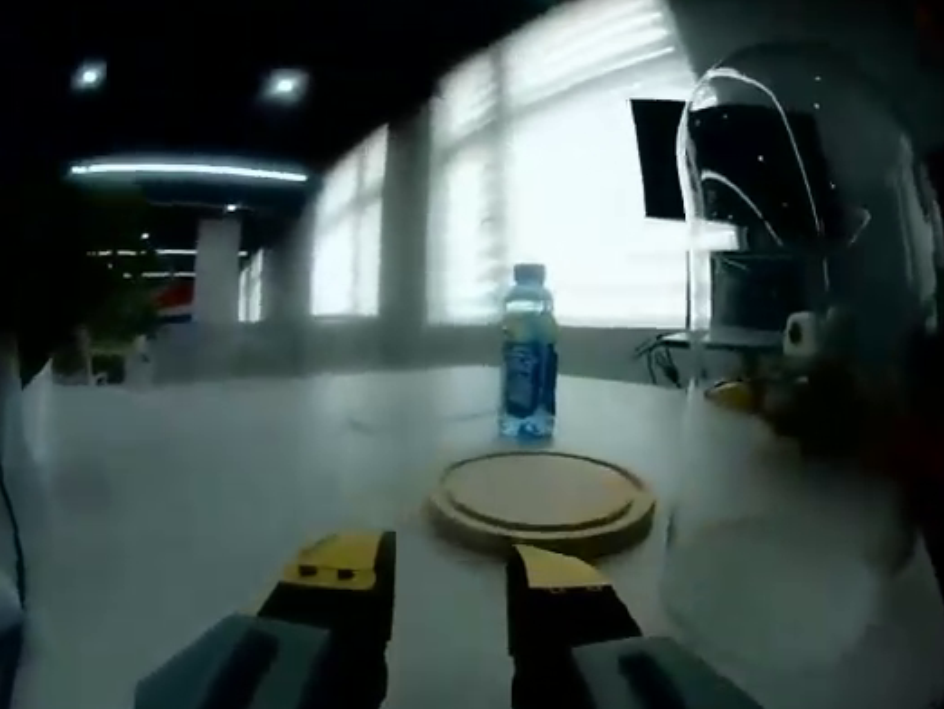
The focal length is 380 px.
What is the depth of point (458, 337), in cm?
218.8
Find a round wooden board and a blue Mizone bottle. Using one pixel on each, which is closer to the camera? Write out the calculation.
Round wooden board: at (568, 503), depth ≈ 24.3 cm
Blue Mizone bottle: at (528, 306), depth ≈ 43.5 cm
Compare the depths: 24.3 < 43.5
Closer: round wooden board
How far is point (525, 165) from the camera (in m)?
1.756
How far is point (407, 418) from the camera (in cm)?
57.0
